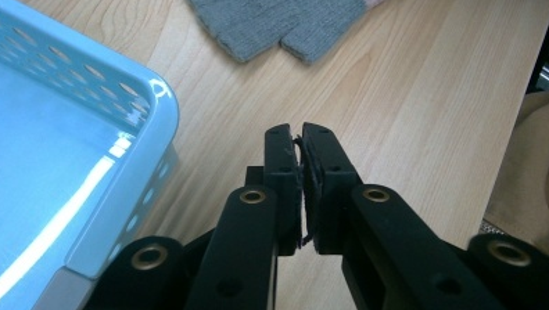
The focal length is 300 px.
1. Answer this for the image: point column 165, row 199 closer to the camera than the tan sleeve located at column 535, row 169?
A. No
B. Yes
B
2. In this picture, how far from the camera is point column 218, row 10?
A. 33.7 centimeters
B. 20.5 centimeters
B
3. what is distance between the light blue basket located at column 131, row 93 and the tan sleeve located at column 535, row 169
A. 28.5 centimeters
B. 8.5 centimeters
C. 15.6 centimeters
A
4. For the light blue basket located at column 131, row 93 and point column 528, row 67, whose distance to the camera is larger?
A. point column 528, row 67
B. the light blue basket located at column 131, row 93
A
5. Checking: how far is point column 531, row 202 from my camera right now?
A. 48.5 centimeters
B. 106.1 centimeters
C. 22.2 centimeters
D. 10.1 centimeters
C
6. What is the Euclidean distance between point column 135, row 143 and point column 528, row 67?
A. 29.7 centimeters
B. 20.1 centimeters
A
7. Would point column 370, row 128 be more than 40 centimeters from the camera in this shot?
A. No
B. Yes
A
